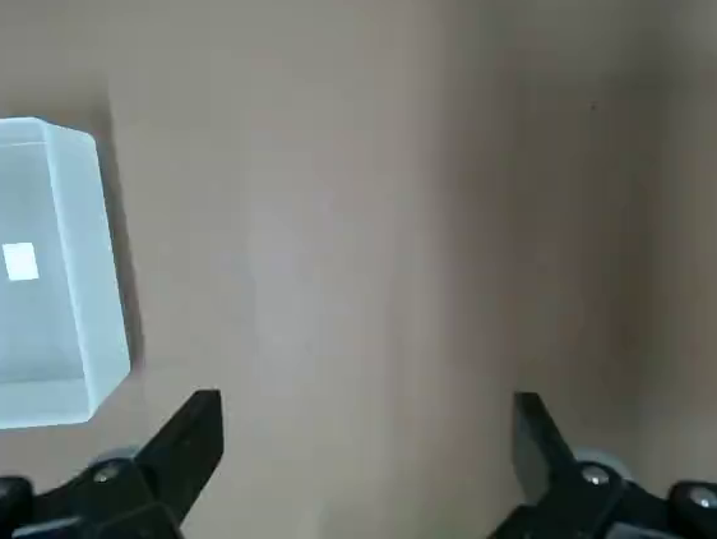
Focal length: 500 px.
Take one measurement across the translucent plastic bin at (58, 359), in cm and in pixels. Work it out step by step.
Real span ≈ 31.3 cm
Edge pixels: (58, 127), (58, 423)
Apparent span = 423 - 127 = 296 px
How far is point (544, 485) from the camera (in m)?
0.109
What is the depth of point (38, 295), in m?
0.606
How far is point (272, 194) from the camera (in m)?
0.600
